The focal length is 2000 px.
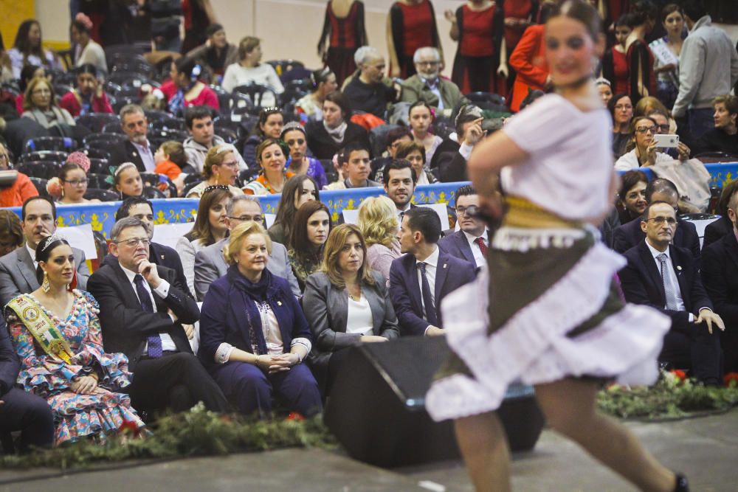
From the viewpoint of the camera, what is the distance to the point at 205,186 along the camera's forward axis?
46.3ft

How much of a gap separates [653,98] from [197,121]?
12.4ft

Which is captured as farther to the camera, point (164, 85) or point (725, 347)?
point (164, 85)

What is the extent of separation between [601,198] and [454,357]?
591 mm

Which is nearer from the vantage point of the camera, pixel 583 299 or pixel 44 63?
pixel 583 299

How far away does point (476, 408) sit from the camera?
5190 mm

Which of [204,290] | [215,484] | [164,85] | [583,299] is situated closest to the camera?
[583,299]

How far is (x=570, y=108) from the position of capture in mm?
5149

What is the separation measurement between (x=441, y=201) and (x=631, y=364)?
359 inches

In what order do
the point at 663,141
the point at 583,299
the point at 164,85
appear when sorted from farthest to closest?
the point at 164,85, the point at 663,141, the point at 583,299

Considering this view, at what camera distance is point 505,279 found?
529 centimetres

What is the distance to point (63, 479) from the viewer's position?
715 centimetres

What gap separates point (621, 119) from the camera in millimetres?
17086

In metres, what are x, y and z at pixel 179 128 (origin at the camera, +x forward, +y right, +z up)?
(19.39, -1.83, 1.14)

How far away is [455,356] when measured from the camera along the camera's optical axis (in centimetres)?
542

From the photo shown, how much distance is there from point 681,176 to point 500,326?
389 inches

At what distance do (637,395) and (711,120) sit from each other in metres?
9.93

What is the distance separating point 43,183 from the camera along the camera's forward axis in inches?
575

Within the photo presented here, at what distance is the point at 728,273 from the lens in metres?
11.6

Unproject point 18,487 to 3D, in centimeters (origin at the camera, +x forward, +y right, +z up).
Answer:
(696, -122, -84)

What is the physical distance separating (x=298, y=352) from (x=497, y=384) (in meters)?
4.83

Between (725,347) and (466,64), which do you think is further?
(466,64)

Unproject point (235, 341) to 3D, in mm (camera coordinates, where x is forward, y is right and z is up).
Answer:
(9948, -666, -477)
